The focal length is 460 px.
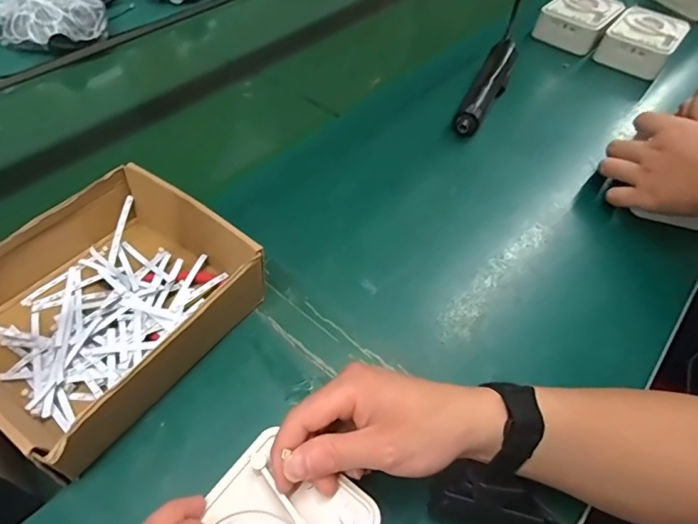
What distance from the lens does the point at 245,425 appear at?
1.150ft

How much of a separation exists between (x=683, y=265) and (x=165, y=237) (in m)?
0.55

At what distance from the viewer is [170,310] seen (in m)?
0.39

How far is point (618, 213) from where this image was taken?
0.55 metres

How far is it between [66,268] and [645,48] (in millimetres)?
825

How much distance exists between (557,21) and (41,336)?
0.84 metres

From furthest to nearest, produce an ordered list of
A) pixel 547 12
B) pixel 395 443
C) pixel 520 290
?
1. pixel 547 12
2. pixel 520 290
3. pixel 395 443

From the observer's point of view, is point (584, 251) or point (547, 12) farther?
point (547, 12)

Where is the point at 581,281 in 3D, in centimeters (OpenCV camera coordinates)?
(24.3, 2.2, 50.4)

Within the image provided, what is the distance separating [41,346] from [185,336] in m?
0.12

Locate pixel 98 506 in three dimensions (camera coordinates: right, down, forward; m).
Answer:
(-0.175, 0.170, 0.300)

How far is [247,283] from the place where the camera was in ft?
1.39

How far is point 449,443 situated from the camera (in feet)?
0.91

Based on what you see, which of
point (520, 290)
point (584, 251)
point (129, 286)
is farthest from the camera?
point (584, 251)

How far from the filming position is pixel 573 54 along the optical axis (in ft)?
2.56

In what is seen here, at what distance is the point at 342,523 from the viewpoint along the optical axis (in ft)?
0.92

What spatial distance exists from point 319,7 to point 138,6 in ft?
1.62

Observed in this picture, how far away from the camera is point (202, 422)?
34.7 centimetres

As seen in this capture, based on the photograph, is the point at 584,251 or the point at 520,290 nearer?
the point at 520,290

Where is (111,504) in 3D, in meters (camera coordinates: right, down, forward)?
(-0.166, 0.169, 0.302)

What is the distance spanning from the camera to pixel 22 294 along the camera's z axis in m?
0.39

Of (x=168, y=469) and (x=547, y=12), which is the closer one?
(x=168, y=469)

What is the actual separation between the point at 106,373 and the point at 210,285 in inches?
4.46
